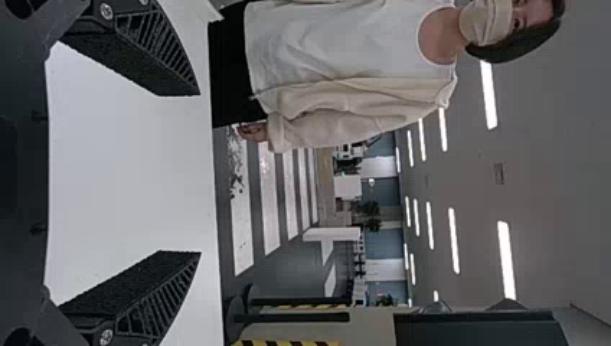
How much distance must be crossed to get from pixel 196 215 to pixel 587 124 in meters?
2.802

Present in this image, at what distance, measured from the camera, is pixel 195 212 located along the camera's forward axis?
0.634 meters

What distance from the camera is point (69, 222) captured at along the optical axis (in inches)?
14.48

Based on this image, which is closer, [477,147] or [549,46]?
[549,46]

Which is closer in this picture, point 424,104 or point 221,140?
point 424,104

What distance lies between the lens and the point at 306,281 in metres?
5.010

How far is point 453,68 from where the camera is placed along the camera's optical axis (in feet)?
3.120

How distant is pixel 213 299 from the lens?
677 millimetres

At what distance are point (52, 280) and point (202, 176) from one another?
1.152 feet

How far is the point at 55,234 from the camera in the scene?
1.151ft

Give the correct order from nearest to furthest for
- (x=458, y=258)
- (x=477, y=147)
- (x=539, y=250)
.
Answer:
(x=539, y=250) < (x=477, y=147) < (x=458, y=258)

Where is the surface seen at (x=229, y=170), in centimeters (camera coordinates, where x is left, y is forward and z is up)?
(65.3, 253.9, 0.6)

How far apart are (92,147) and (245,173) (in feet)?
8.092

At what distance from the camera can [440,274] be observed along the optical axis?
7.500 meters

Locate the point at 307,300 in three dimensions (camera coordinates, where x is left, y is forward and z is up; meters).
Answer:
(0.023, 2.630, -1.086)

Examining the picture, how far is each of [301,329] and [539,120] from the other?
9.199 feet

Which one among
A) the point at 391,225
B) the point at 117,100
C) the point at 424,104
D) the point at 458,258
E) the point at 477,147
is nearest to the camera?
the point at 117,100

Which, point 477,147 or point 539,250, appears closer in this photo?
point 539,250

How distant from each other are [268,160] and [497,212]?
2.936 metres

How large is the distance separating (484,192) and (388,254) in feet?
20.894

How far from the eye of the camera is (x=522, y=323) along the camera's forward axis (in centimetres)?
139.4

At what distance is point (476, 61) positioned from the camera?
4259 millimetres

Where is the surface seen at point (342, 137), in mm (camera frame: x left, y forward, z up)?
(-101, 992, 107)
